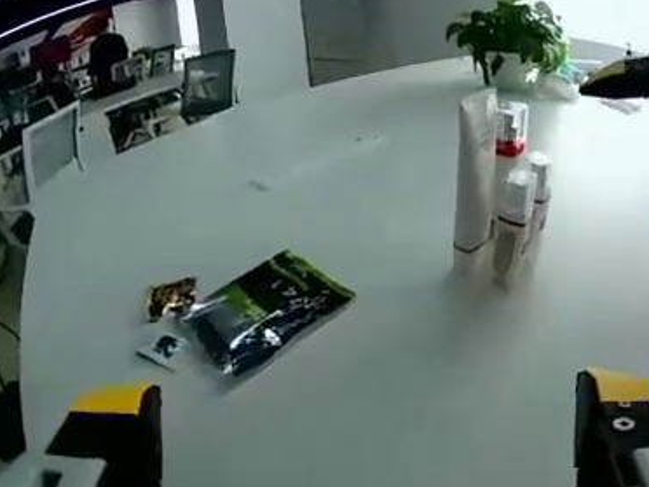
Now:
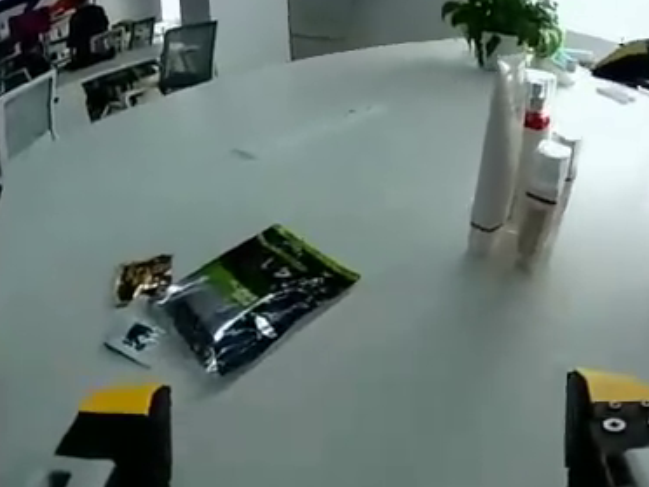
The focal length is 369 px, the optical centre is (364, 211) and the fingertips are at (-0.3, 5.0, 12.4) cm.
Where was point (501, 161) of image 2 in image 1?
[474, 189]
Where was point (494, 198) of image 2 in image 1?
[471, 222]
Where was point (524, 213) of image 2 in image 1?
[498, 235]
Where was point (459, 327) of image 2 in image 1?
[439, 337]
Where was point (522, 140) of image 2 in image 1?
[494, 168]
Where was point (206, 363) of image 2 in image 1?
[223, 366]
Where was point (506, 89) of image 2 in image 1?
[473, 124]
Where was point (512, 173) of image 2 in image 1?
[485, 199]
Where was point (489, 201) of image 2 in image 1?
[467, 225]
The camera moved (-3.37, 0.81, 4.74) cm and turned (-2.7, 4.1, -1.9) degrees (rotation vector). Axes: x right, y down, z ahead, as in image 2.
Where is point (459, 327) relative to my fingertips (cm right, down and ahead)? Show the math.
Match in image 1: (439, 337)
Lens distortion: small
With the camera's turn undone = (439, 337) rotated by (2.7, -4.1, 1.9) degrees = (407, 318)
Shift in x = 407 - 459 = -52 px
Pixels from centre = 407 - 364 = 43 px
Depth = (focal length · move right - pixels from centre · move ahead) / shift = (369 · (-3.37) - 43 · 4.74) / (-52) = (-1243.53 - 203.82) / (-52) = -1447.35 / (-52) = 27.8 cm
Right of the camera ≈ 7.6 cm
Down from the camera ≈ 9.3 cm
Offset = (right, down, depth) - fingertips = (7.6, 9.3, 27.8) - (-0.3, 5.0, 12.4) = (7.9, 4.3, 15.4) cm
Between the fingers? no
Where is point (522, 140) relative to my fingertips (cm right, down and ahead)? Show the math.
Match in image 1: (494, 168)
Lens distortion: too large to triangulate
Depth ≈ 30.9 cm
Right of the camera ≈ 14.4 cm
Down from the camera ≈ -6.4 cm
Offset = (right, down, depth) - fingertips = (14.4, -6.4, 30.9) - (-0.3, 5.0, 12.4) = (14.7, -11.4, 18.5) cm
Between the fingers? no
